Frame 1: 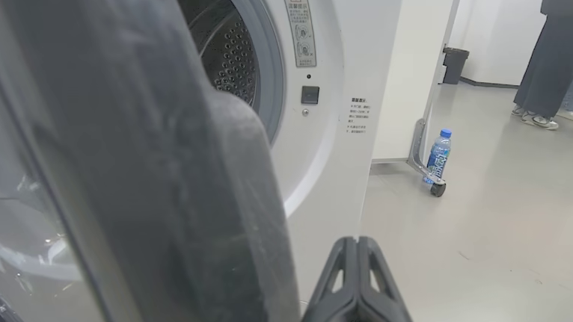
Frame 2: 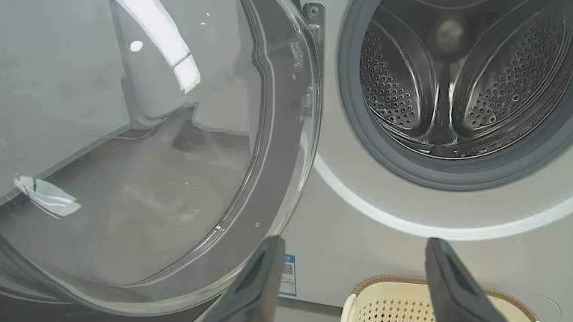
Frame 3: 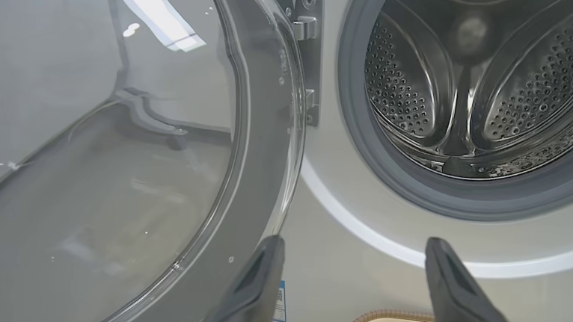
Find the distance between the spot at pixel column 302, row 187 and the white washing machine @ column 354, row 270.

Approximately 5.6 in.

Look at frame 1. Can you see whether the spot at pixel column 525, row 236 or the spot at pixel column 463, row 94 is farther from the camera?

The spot at pixel column 463, row 94, I'd say.

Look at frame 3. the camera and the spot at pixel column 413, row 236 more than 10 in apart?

Yes

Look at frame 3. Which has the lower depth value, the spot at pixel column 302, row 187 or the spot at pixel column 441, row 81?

It looks like the spot at pixel column 302, row 187 is nearer.

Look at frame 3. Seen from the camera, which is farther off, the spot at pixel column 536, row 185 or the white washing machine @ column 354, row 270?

That would be the white washing machine @ column 354, row 270.

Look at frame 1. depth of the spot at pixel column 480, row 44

124.4 in, roughly.

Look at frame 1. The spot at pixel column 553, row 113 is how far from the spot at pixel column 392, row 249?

They're about 80.9 in apart.

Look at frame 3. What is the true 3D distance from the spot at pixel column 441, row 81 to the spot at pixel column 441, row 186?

Somewhere around 11.5 in.

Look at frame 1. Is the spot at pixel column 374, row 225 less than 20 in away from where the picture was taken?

No

